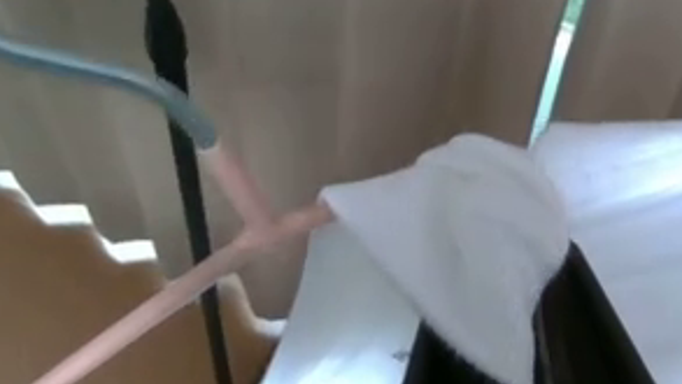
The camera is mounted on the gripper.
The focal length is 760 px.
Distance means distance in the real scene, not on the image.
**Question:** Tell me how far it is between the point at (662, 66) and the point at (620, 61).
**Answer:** Roughly 5.1 centimetres.

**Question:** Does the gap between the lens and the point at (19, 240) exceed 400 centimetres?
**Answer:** No.

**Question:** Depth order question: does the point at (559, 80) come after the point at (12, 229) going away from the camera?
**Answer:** No.

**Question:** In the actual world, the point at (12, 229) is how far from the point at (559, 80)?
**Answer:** Roughly 124.7 centimetres.

